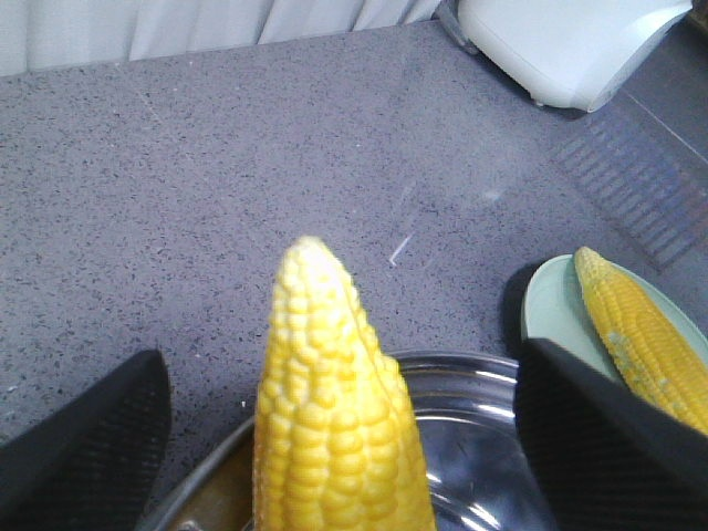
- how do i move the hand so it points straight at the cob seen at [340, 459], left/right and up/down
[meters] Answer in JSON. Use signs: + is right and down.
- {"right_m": -0.001, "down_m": 0.014}
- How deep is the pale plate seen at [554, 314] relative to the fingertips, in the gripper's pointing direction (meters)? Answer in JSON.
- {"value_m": 0.268}
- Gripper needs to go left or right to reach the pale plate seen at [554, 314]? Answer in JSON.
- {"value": "right"}
